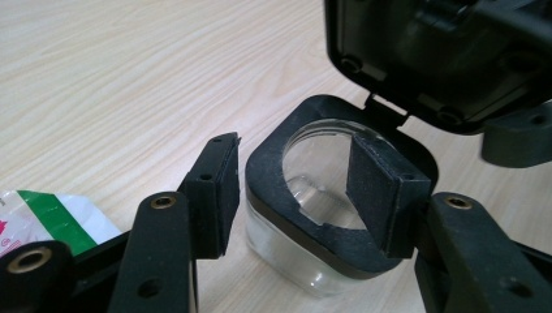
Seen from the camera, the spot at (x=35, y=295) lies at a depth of 5 cm.
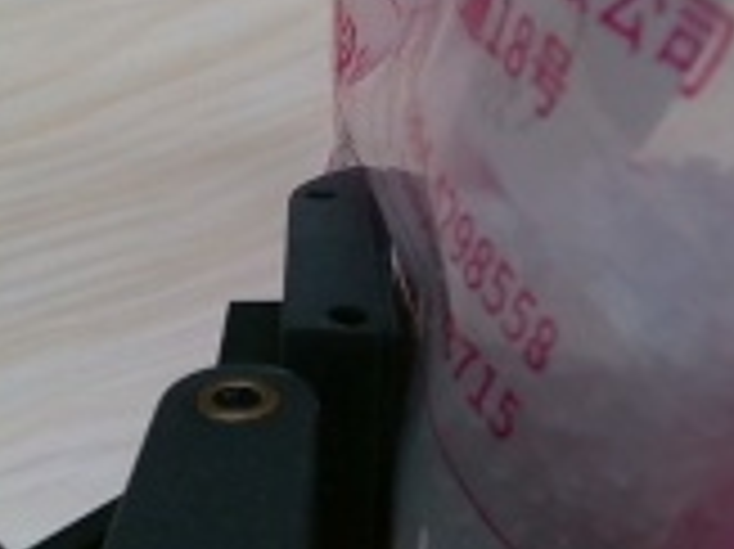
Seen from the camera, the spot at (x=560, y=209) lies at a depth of 6 cm.
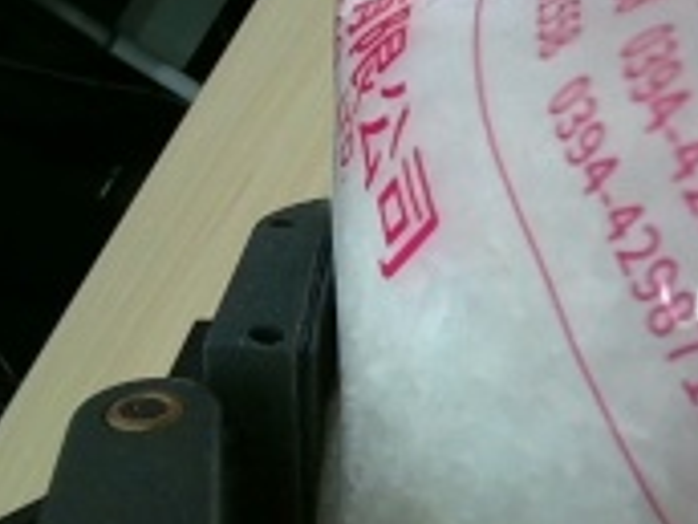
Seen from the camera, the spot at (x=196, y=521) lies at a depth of 6 cm.
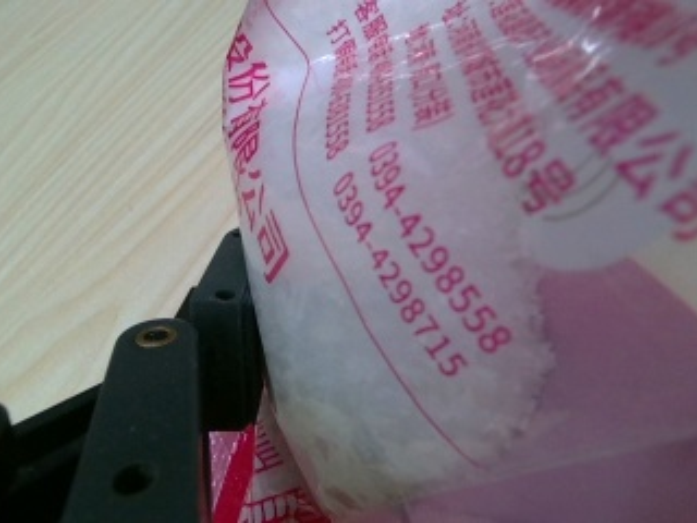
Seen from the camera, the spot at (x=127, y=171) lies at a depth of 20 cm.
